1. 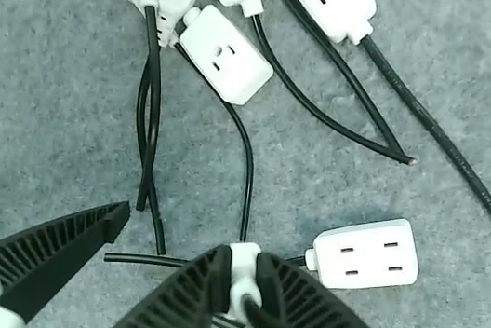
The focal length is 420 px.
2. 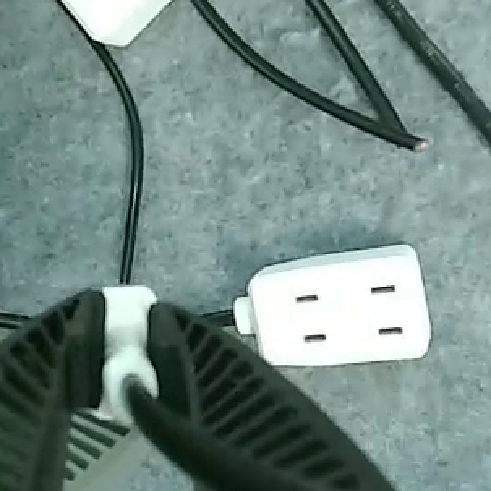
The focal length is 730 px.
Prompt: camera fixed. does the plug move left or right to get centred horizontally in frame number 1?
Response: Left.

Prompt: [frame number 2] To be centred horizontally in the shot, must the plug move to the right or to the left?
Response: Left.

